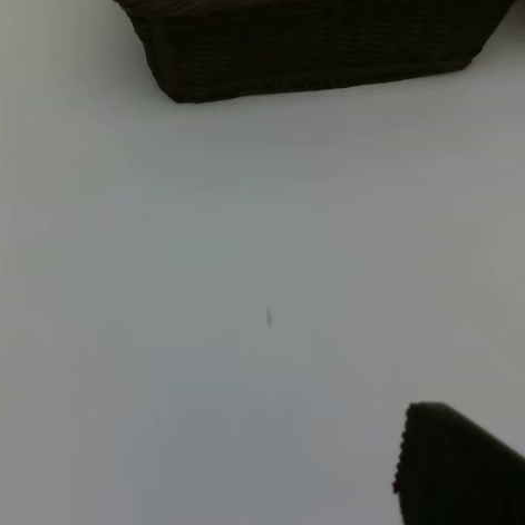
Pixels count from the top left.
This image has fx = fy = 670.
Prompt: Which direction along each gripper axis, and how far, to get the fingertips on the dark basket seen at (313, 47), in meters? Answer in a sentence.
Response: The dark basket is 0.092 metres right, 0.029 metres up and 0.377 metres forward.

